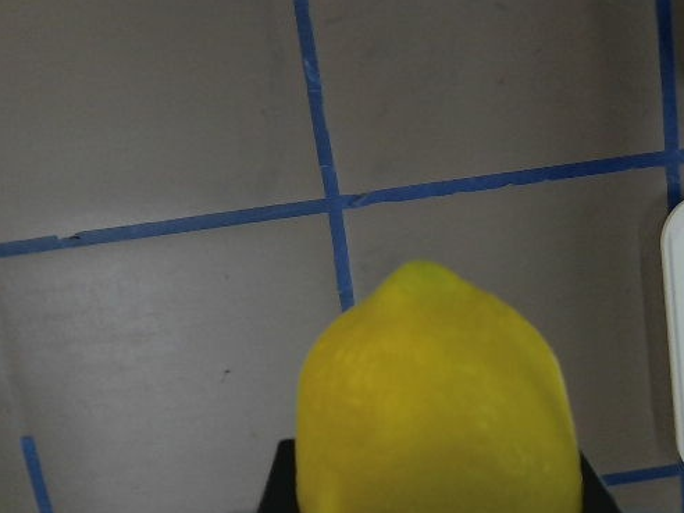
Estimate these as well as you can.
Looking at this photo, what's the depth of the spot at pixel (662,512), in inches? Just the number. 19.3
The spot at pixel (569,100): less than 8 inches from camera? no
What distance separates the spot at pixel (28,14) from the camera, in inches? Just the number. 16.6
